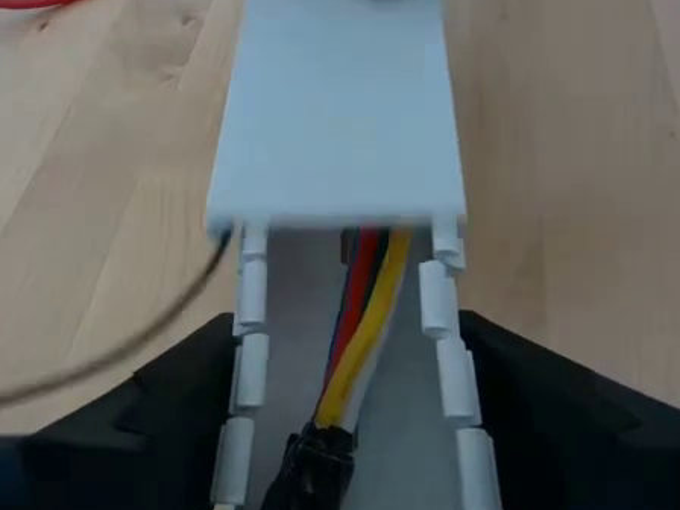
Prompt: In this image, is the dark connector @ 311,465 less than 7 cm from the tips of the fingers?
Response: Yes

Prompt: For a straight-on approach to the white cover @ 334,94, what lateral and vertical repositioning does the gripper need first?
Response: 0.4 cm left, then 5.0 cm up

Prompt: Along the gripper's pointing direction, how far is the fingertip plane from the white cover @ 334,94?
Response: 1.7 cm

